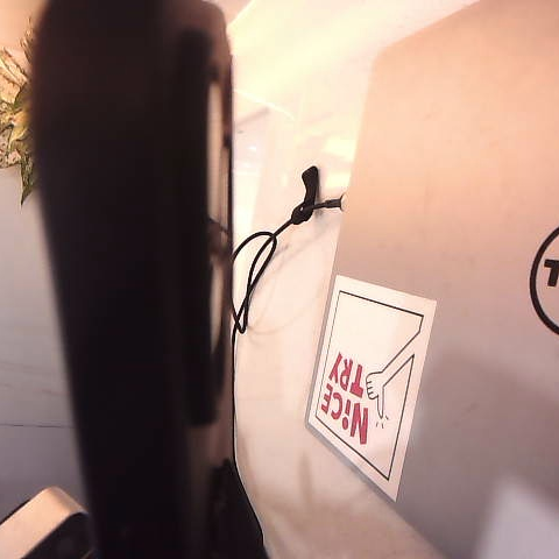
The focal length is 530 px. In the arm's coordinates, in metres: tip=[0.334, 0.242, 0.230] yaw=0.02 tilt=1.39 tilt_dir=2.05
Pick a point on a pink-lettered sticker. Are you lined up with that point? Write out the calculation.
Pink-lettered sticker: pixel (367, 380)
Going straight down, the gripper lands: right of the image
Gap right in the image ≈ -0.117 m
Gap up in the image ≈ 0.075 m
Image right, in the arm's axes = (cos(yaw), sin(yaw)) = (cos(0.02), sin(0.02)) = (1.000, 0.020)
Image up, in the arm's axes = (-sin(yaw), cos(yaw)) = (-0.020, 1.000)
Move = gap right * image right + gap up * image up = -0.117 * (1.000, 0.020) + 0.075 * (-0.020, 1.000) = (-0.119, 0.073) m
New position = tip + move = (0.334, 0.242) + (-0.119, 0.073) = (0.215, 0.315) m
Length of the move = sqrt((-0.119)^2 + 0.073^2) = 0.140 m
Lined up (within 0.02 m)? 0.140 >= 0.02, so no
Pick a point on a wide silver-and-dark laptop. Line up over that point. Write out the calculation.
Wide silver-and-dark laptop: pixel (483, 174)
Going straight down, the gripper lands: right of the image
Gap right in the image ≈ -0.016 m
Gap up in the image ≈ 0.128 m
Image right, in the arm's axes = (cos(yaw), sin(yaw)) = (cos(0.02), sin(0.02)) = (1.000, 0.020)
Image up, in the arm's axes = (-sin(yaw), cos(yaw)) = (-0.020, 1.000)
Move = gap right * image right + gap up * image up = -0.016 * (1.000, 0.020) + 0.128 * (-0.020, 1.000) = (-0.019, 0.128) m
New position = tip + move = (0.334, 0.242) + (-0.019, 0.128) = (0.315, 0.370) m
Length of the move = sqrt((-0.019)^2 + 0.128^2) = 0.129 m
Lined up already (within 0.02 m)? 0.129 >= 0.02, so no
